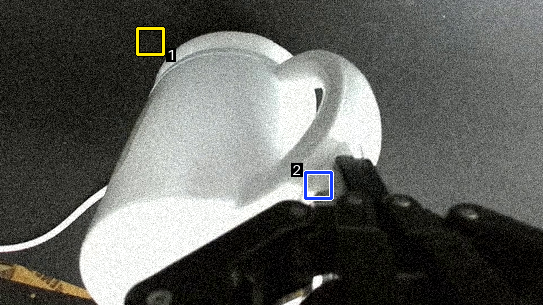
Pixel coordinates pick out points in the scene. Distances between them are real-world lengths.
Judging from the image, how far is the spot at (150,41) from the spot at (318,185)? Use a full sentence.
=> The vector from the spot at (150,41) to the spot at (318,185) has a length of 20.6 cm.
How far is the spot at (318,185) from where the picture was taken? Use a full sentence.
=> Relative to the camera, the spot at (318,185) sits at a depth of 17.7 cm.
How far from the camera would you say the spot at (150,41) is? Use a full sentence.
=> The distance from the camera to the spot at (150,41) is 31.7 cm.
